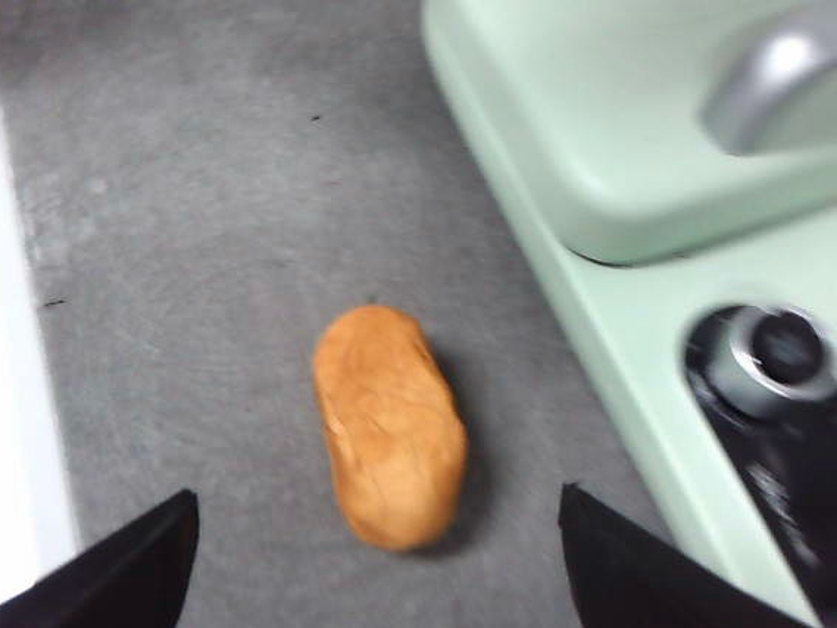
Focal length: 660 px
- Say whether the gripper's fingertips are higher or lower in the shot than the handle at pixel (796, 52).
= Lower.
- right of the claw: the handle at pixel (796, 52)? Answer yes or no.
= Yes.
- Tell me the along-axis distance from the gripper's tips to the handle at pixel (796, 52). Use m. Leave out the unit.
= 0.113
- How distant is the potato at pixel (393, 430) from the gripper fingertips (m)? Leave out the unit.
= 0.109
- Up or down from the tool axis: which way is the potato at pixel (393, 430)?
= down
